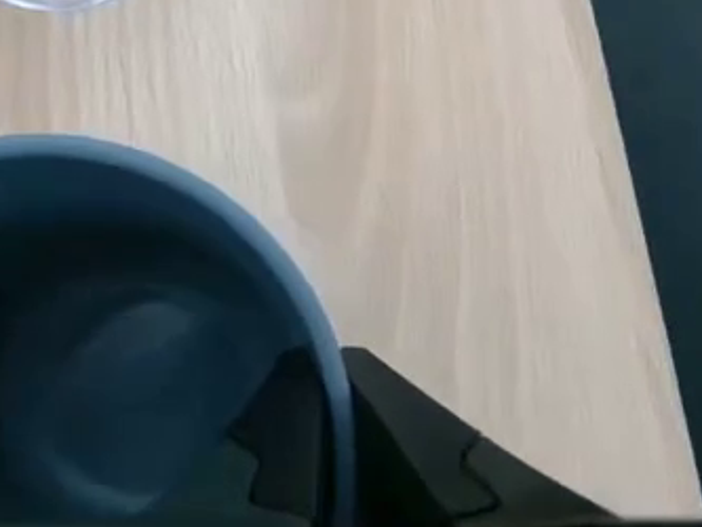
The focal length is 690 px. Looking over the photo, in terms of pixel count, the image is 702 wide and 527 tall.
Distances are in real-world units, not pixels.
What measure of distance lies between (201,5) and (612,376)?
0.582 ft

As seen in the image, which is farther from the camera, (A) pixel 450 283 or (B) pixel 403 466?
(A) pixel 450 283

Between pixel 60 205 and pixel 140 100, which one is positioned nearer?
pixel 60 205

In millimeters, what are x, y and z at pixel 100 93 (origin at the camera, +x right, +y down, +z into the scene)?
(-78, -53, 203)

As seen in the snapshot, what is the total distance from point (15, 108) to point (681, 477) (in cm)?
23.7

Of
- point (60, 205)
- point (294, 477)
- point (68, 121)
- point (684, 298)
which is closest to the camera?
point (294, 477)

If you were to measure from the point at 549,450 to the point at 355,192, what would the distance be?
3.92 inches

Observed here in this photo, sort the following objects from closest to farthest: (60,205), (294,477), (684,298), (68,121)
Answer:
1. (294,477)
2. (60,205)
3. (68,121)
4. (684,298)

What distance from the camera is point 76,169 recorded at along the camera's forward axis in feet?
0.309

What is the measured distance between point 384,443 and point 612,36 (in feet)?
0.742

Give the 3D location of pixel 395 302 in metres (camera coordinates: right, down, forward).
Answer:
(0.013, 0.012, 0.216)

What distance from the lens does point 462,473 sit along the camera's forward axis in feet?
0.222

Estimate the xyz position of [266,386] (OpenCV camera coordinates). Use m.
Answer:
(-0.011, 0.016, 0.089)

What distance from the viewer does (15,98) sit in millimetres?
195

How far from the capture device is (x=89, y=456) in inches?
5.35

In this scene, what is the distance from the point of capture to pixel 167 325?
14.1cm

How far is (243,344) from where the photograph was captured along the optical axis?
142 mm

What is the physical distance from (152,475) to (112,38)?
0.139 m

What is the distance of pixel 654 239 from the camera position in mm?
247

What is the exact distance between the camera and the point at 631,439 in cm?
22.8

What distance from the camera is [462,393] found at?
0.217m

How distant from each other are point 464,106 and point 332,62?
0.046 metres
